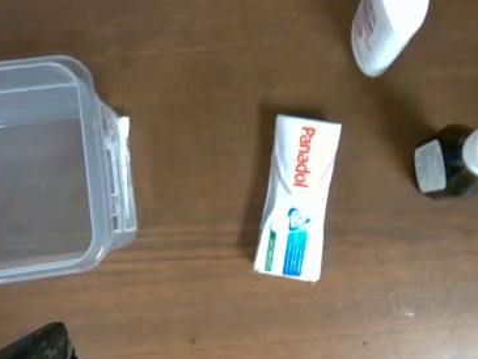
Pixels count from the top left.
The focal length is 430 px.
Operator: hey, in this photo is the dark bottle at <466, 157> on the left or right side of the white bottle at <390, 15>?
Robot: Right.
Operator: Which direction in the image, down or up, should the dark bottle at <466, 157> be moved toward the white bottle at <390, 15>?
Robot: Up.
